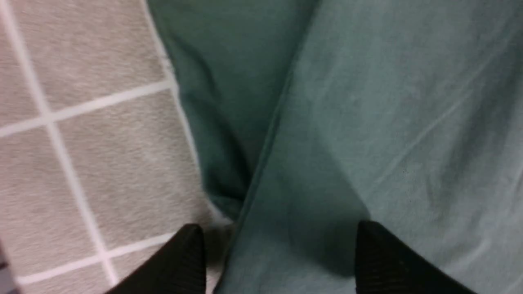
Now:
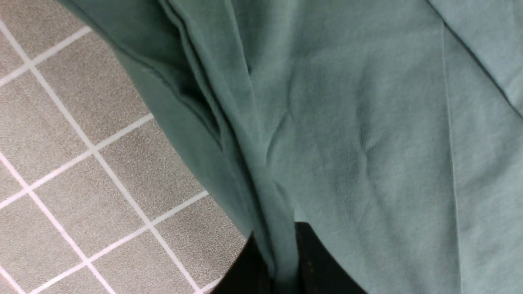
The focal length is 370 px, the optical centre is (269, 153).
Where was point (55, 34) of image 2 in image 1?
out of view
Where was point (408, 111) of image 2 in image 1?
out of view
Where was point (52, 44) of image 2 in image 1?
out of view
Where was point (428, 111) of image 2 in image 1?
out of view
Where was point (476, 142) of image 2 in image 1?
out of view
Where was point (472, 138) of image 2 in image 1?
out of view
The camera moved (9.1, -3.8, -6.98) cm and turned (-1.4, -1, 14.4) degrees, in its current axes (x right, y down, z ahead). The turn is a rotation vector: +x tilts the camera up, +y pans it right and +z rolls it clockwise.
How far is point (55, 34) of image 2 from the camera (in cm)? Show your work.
Same point in image 1: out of view, so can't triangulate
Depth by eye ≈ 17.3 cm
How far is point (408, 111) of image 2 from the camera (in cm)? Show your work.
Same point in image 1: out of view, so can't triangulate
Depth by eye ≈ 19.5 cm
